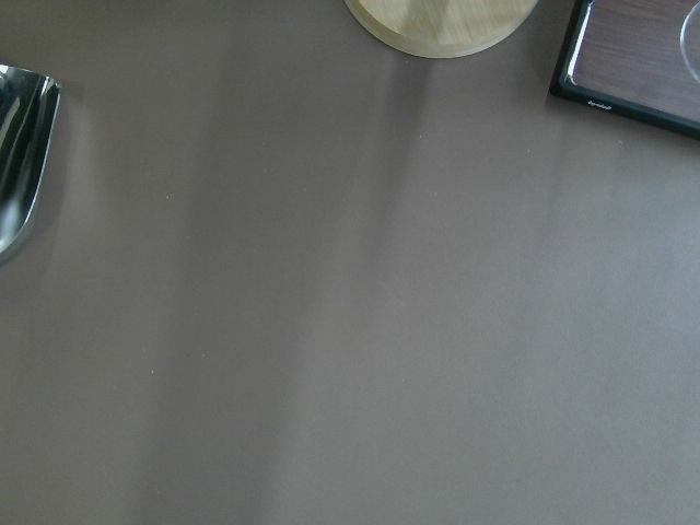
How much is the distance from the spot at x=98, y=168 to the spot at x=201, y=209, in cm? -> 7.6 centimeters
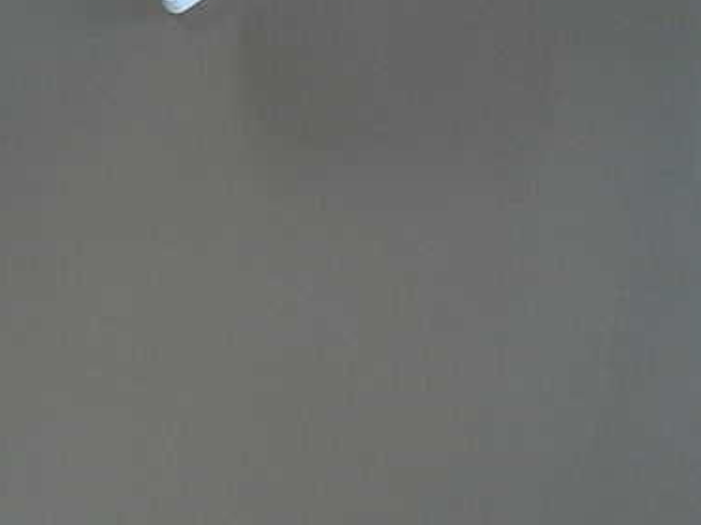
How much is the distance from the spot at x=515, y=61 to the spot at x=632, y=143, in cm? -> 5.2 centimeters
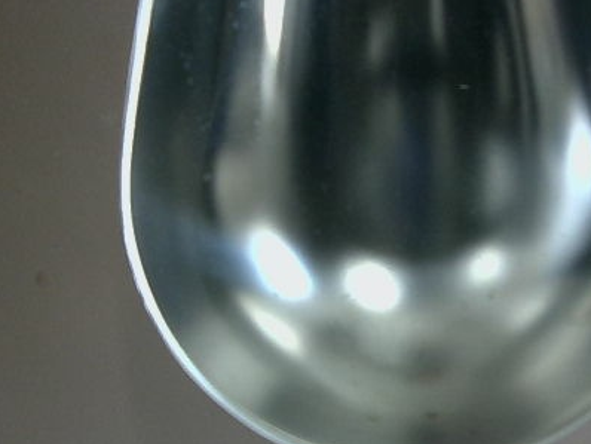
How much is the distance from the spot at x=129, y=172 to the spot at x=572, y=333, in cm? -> 9.2 centimeters
